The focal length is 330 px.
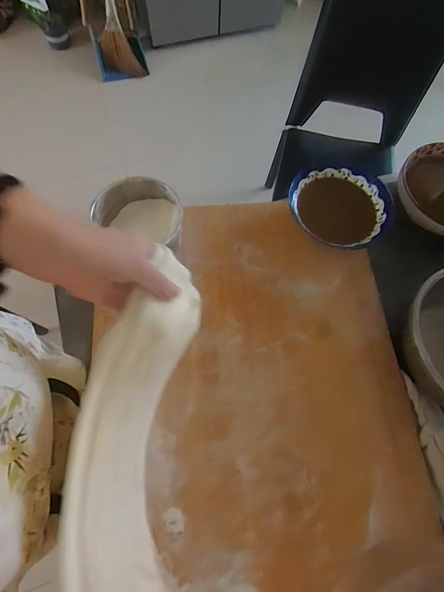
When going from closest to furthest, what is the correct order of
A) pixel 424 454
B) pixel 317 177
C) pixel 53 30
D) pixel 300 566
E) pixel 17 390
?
1. pixel 17 390
2. pixel 300 566
3. pixel 424 454
4. pixel 317 177
5. pixel 53 30

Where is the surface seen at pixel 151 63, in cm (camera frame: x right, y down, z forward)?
(-40.8, -133.8, 187.4)

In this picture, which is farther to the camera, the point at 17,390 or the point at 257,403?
the point at 257,403

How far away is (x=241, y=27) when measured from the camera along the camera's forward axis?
217.0cm

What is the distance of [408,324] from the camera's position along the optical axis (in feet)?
1.80

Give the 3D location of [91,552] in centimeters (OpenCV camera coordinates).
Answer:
(-11.4, 22.5, 28.6)

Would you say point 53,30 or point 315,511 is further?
point 53,30

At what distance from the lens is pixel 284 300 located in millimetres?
614

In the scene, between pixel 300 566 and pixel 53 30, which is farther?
pixel 53 30

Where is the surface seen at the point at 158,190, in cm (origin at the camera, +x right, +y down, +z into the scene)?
(-11.4, -19.0, 58.8)

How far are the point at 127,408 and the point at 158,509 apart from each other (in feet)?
0.75

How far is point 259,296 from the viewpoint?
61.3cm

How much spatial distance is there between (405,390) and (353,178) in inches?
16.66

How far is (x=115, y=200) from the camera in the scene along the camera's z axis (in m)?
0.61

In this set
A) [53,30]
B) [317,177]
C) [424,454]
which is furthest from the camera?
[53,30]

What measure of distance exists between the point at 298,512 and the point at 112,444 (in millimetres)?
327

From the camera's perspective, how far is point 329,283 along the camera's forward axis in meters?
0.63

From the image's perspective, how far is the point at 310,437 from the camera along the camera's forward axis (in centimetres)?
53.9

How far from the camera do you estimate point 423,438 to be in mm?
540

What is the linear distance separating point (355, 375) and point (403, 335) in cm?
10.7

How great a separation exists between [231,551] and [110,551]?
0.841 feet

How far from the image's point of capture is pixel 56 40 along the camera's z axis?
2017mm

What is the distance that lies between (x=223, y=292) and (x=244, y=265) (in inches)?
2.72
